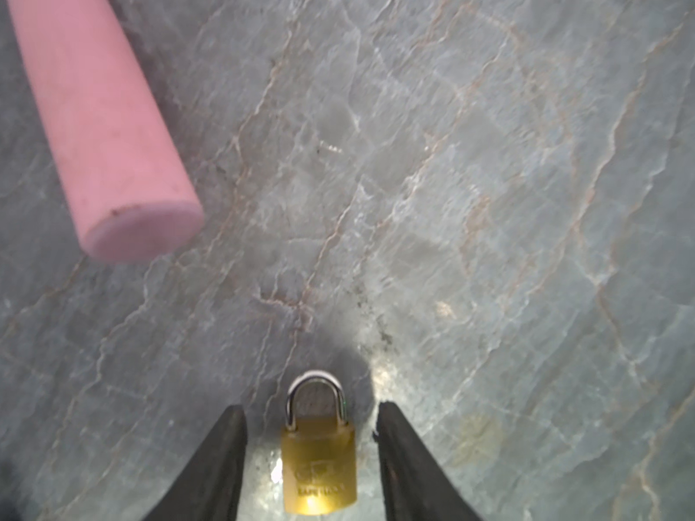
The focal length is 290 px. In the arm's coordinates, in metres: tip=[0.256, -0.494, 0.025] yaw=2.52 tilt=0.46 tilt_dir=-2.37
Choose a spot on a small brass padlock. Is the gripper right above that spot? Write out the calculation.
Small brass padlock: pixel (319, 460)
Spot straight below the gripper: (304, 422)
Offset right in the image ≈ 0.005 m
Offset up in the image ≈ -0.010 m
Image right, in the arm's axes = (cos(yaw), sin(yaw)) = (cos(2.52), sin(2.52)) = (-0.813, 0.582)
Image up, in the arm's axes = (-sin(yaw), cos(yaw)) = (-0.582, -0.813)
Move = offset right × image right + offset up × image up = 0.005 × (-0.813, 0.582) + (-0.010) × (-0.582, -0.813) = (0.002, 0.011) m
New position = tip + move = (0.256, -0.494) + (0.002, 0.011) = (0.258, -0.483) m
Length of the move = √(0.002² + 0.011²) = 0.011 m
Lined up (within 0.02 m)? 0.011 < 0.02, so yes
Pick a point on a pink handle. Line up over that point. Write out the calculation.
Pink handle: pixel (100, 126)
Spot straight below the gripper: (304, 422)
Offset right in the image ≈ -0.045 m
Offset up in the image ≈ 0.076 m
Image right, in the arm's axes = (cos(yaw), sin(yaw)) = (cos(2.52), sin(2.52)) = (-0.813, 0.582)
Image up, in the arm's axes = (-sin(yaw), cos(yaw)) = (-0.582, -0.813)
Move = offset right × image right + offset up × image up = -0.045 × (-0.813, 0.582) + 0.076 × (-0.582, -0.813) = (-0.008, -0.088) m
New position = tip + move = (0.256, -0.494) + (-0.008, -0.088) = (0.248, -0.582) m
Length of the move = √((-0.008)² + (-0.088)²) = 0.088 m
Already lined up (within 0.02 m)? 0.088 ≥ 0.02, so no
